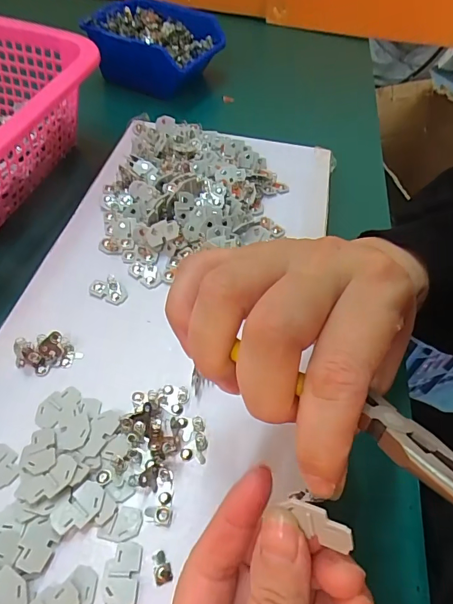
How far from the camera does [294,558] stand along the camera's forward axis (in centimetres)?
13.7

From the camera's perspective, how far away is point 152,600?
192mm

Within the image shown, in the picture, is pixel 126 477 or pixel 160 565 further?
pixel 126 477

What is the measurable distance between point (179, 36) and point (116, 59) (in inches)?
3.14

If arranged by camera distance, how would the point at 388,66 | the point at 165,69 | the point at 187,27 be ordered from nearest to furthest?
the point at 165,69 < the point at 187,27 < the point at 388,66

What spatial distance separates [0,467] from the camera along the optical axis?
223mm

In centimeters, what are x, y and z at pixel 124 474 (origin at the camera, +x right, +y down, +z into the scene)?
(-5.4, 9.1, 22.3)

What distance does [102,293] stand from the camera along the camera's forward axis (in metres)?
0.297

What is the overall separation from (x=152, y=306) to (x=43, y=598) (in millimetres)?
169

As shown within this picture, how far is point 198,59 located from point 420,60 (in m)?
1.107

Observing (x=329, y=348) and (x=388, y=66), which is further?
(x=388, y=66)

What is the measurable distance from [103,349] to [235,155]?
22.9 centimetres

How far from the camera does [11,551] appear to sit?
0.197m

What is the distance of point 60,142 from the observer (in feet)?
1.298

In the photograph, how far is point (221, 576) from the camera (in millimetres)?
151

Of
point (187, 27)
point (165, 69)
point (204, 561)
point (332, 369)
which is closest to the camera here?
point (332, 369)

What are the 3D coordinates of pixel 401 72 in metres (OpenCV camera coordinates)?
(0.544, -0.710, 1.298)

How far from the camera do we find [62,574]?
0.196 metres

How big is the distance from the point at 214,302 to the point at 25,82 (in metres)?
0.409

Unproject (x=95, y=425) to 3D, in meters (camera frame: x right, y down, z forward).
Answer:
(-0.073, 0.069, 0.237)

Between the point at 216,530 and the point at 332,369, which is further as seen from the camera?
the point at 216,530

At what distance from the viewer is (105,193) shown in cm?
36.1

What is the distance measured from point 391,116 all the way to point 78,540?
1086 millimetres
